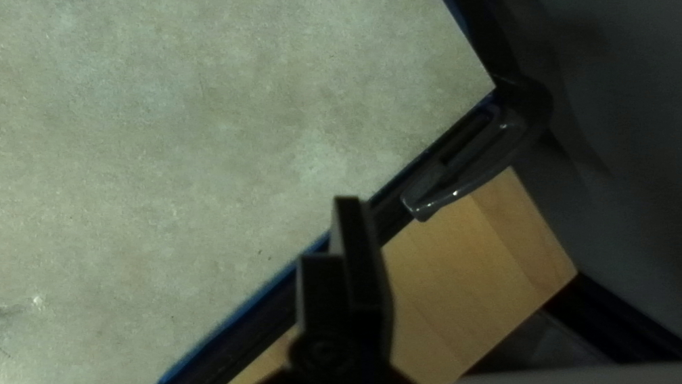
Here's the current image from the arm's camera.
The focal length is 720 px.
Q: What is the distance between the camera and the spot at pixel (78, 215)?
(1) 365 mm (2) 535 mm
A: 1
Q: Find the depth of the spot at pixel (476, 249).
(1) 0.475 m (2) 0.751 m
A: 1
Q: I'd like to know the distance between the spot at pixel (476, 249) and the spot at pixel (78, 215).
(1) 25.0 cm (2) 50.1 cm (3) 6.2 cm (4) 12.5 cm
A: 1
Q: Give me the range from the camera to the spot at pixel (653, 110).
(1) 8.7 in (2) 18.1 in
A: 2
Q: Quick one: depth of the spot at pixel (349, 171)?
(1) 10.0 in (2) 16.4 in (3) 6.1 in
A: 2
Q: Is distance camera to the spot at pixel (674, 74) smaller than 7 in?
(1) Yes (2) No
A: 2
